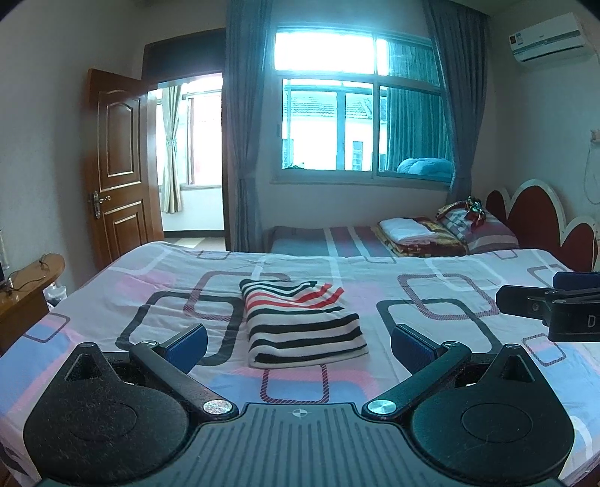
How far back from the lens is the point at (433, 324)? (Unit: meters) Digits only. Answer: 0.57
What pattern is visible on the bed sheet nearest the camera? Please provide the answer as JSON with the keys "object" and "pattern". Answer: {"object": "bed sheet", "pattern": "rounded rectangular outlines"}
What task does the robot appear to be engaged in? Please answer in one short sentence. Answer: The robot appears to be folding clothing on a bed.
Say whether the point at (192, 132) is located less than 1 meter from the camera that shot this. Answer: No
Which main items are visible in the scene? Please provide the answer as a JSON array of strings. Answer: ["bed", "garment", "door", "window", "curtains", "air conditioner", "pillows", "wooden table", "gripper"]
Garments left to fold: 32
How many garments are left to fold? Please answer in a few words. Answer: 32 garments
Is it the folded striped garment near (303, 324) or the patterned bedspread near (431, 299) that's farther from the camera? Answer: patterned bedspread
